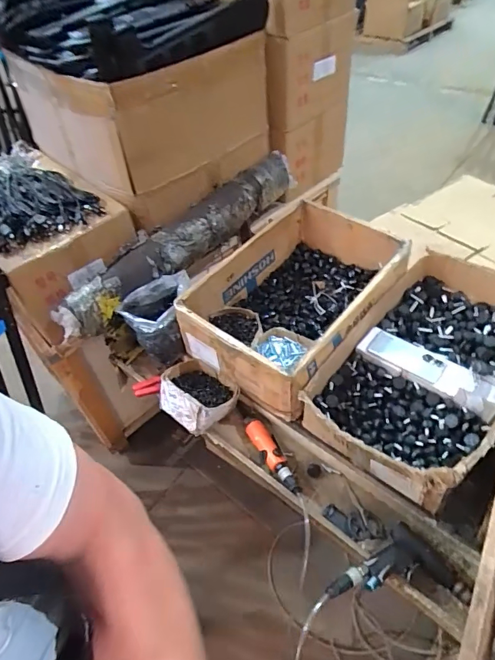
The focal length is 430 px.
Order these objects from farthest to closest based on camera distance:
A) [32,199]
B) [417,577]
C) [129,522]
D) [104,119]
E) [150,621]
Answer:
1. [32,199]
2. [104,119]
3. [417,577]
4. [129,522]
5. [150,621]

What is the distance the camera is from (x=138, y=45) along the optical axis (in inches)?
38.44

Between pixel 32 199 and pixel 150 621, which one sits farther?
pixel 32 199

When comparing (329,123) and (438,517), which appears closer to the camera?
(438,517)

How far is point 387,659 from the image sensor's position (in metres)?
1.196

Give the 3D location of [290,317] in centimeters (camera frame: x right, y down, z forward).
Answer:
(11.5, -3.4, 115.7)

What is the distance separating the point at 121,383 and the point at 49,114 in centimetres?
77.8

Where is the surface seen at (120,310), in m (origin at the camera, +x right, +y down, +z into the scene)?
(-0.314, -0.047, 1.062)

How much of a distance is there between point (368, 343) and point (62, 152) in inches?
41.83

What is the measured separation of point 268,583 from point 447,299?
1011 mm

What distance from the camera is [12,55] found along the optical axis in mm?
1131

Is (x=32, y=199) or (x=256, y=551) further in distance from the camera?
(x=256, y=551)

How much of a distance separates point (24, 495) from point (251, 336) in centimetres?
78.2

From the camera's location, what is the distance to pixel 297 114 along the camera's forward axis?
1.423 metres

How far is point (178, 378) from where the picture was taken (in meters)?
1.029

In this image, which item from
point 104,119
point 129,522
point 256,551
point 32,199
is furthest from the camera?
point 256,551

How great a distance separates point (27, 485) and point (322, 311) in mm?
935

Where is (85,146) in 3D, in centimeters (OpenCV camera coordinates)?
(-45.3, -51.4, 120.2)

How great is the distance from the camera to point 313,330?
1.104 metres

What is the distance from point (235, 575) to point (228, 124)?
4.533 feet

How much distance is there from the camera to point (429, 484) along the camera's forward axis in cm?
71.8

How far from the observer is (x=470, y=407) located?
2.839 ft

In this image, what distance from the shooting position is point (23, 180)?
1.253 meters
